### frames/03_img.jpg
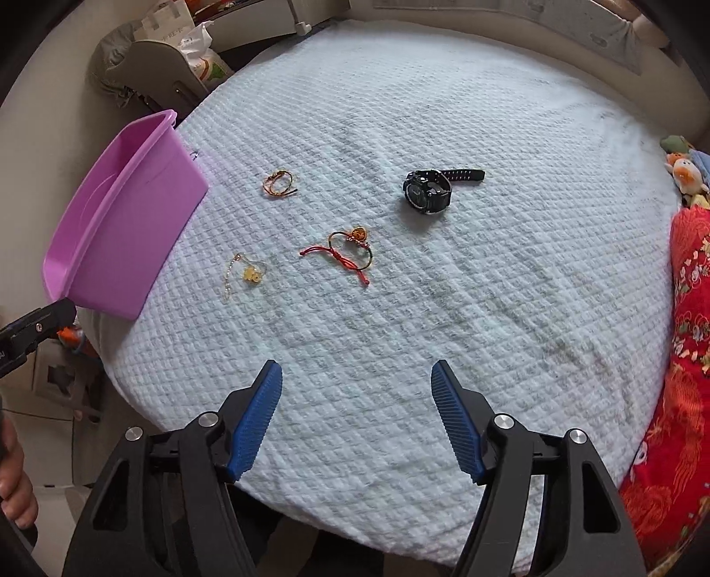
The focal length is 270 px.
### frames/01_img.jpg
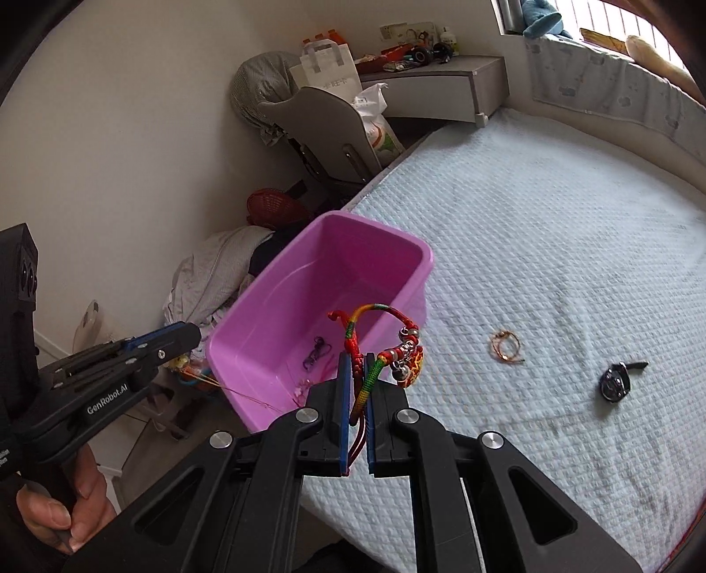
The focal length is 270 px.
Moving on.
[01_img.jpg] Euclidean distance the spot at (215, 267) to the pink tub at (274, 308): 0.70 m
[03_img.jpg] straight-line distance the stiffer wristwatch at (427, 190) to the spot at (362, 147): 0.17 m
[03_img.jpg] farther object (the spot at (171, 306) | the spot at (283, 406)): the spot at (171, 306)
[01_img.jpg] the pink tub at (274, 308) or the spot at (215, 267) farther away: the spot at (215, 267)
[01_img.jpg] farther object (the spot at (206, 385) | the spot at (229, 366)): the spot at (206, 385)
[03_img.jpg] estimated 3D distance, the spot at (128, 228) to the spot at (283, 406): 0.35 m
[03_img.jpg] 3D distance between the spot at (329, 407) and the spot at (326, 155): 0.39 m
